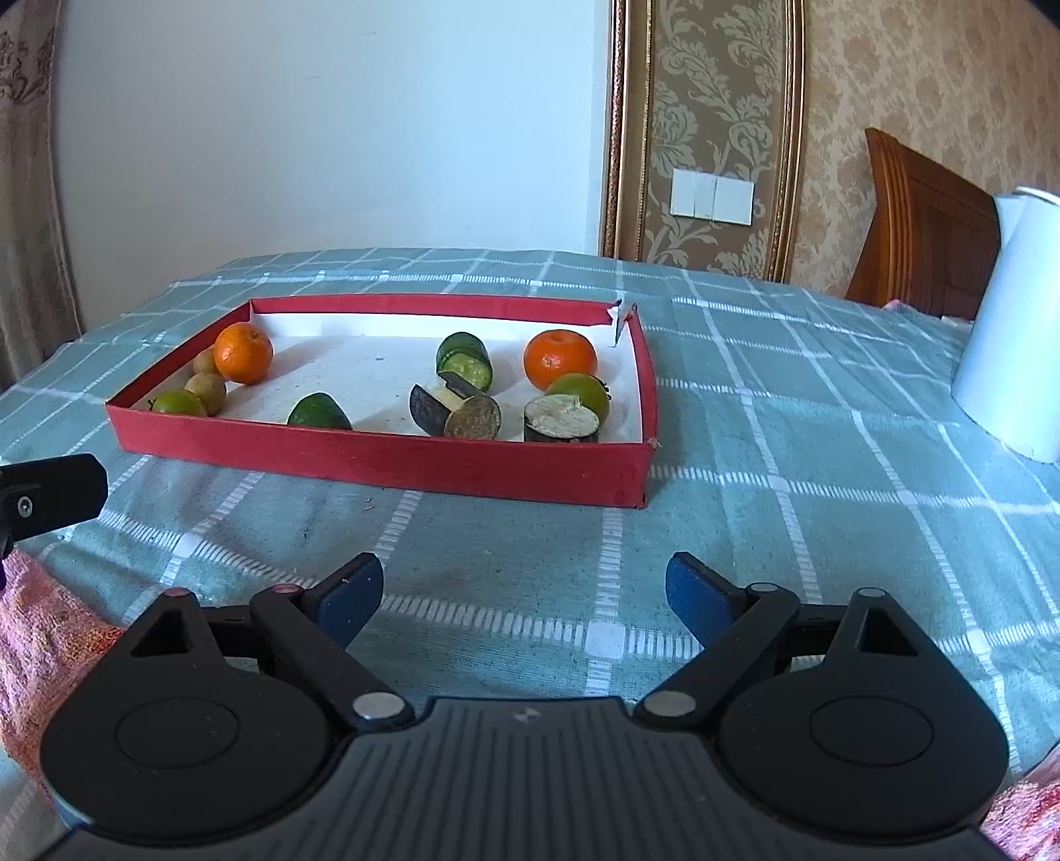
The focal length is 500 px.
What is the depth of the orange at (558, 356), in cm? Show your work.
Real size ≈ 4.2 cm
Edge pixels: (524, 367), (591, 346)
Size in the image = sqrt((591 - 524)^2 + (367 - 346)^2) = 70 px
Depth = focal length * real size / size in the image = 500 * 4.2 / 70 = 30.0 cm
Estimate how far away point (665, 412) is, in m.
0.29
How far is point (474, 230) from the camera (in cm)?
86.7
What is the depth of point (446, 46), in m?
0.67
